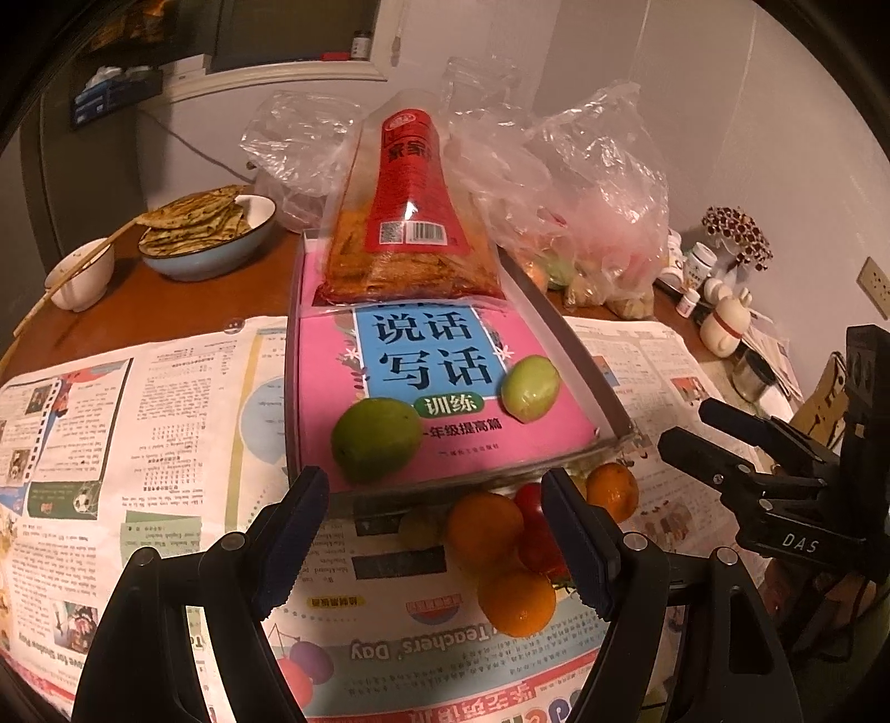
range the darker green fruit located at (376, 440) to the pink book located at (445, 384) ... 9cm
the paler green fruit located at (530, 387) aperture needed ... 4cm
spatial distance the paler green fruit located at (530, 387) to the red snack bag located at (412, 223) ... 17cm
